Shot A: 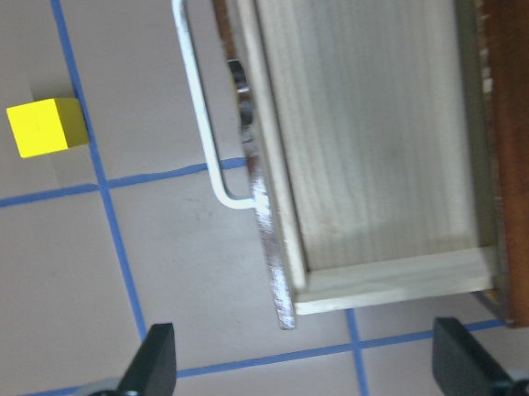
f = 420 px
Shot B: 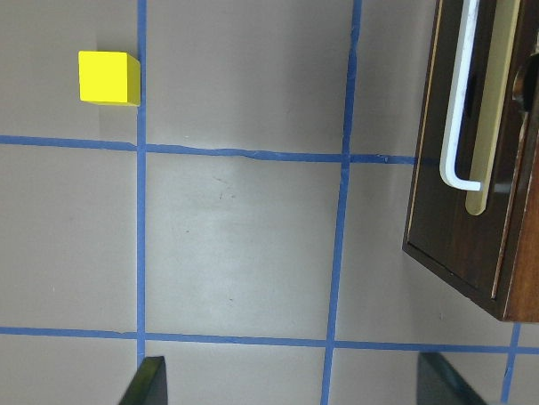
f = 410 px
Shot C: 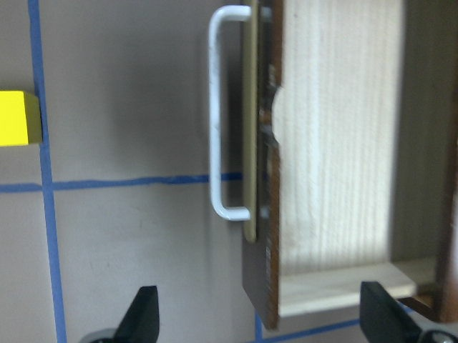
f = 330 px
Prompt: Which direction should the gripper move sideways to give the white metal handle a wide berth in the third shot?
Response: right

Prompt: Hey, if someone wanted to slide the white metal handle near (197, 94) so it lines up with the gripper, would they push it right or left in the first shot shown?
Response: right

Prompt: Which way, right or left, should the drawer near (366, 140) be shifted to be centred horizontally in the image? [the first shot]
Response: left

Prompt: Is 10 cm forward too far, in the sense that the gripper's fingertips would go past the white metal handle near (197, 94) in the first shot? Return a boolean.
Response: false

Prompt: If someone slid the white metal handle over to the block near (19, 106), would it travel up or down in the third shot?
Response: down

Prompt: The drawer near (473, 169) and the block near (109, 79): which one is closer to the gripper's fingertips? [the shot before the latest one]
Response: the drawer

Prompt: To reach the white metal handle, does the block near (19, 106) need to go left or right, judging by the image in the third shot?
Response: right

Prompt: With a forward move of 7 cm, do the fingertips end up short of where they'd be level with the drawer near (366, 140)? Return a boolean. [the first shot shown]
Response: true

